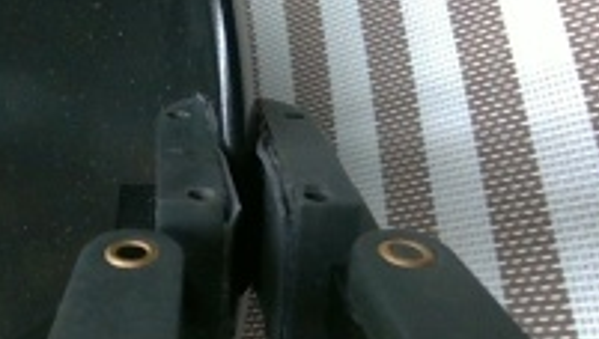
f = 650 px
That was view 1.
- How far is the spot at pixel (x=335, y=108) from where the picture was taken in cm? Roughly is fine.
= 18
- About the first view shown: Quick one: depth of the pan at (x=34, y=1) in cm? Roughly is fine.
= 18
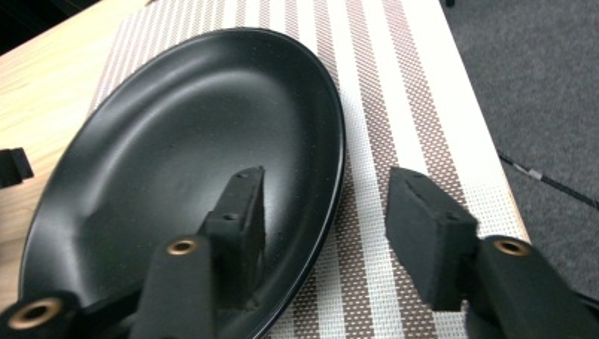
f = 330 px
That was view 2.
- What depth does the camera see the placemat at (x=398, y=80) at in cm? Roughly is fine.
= 17
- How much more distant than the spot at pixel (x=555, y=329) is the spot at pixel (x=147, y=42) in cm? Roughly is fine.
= 27
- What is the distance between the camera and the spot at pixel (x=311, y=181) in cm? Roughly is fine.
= 16
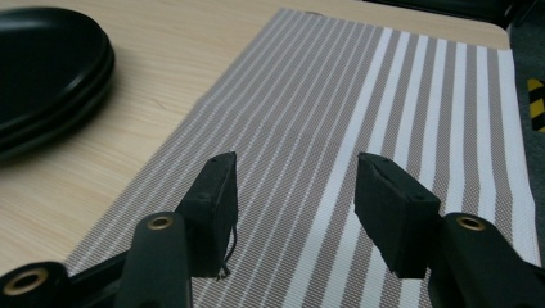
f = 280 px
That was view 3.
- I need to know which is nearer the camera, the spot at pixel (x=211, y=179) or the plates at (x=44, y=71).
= spot at pixel (x=211, y=179)
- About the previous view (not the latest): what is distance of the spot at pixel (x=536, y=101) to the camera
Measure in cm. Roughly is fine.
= 83
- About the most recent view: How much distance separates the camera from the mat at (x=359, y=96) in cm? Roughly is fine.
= 29
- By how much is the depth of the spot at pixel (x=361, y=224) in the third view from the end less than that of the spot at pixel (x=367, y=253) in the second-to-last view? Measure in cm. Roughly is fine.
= 6
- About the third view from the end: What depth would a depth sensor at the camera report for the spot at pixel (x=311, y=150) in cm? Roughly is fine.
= 9
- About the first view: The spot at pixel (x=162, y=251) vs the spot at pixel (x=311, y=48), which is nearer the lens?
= spot at pixel (x=162, y=251)
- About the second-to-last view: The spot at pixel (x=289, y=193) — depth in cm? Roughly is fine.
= 17
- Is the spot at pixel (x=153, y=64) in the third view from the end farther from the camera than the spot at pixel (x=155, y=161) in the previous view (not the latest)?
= no
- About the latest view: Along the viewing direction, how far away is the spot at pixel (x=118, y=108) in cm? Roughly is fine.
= 29
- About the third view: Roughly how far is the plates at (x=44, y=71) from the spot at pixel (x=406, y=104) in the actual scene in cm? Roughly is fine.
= 39
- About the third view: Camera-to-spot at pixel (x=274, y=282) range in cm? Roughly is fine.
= 18
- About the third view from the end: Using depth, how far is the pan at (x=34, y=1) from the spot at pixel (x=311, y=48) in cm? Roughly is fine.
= 8
